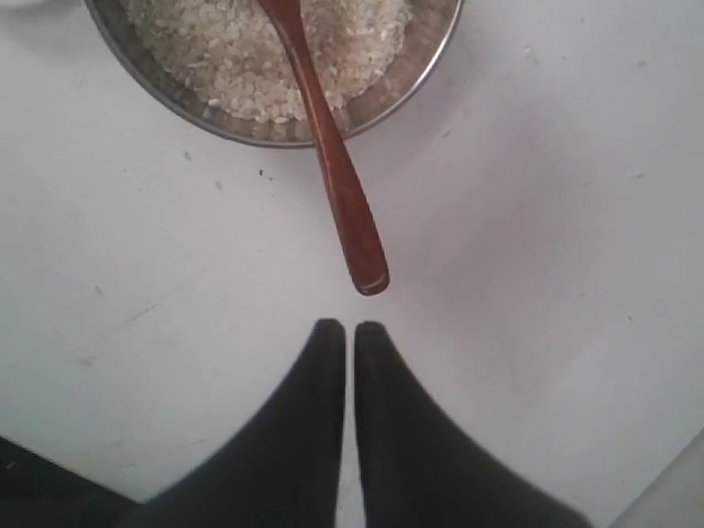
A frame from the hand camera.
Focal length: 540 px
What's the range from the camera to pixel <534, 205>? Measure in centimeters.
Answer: Depth: 33.0 centimeters.
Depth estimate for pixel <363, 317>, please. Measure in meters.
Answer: Pixel <363, 317> sits about 0.316 meters away.
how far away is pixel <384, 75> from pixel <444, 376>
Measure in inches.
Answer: Looks like 7.6 inches.
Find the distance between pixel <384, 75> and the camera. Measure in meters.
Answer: I'd estimate 0.234 meters.
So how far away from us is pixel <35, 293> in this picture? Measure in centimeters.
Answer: That's 26.8 centimeters.
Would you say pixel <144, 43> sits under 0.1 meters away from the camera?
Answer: no
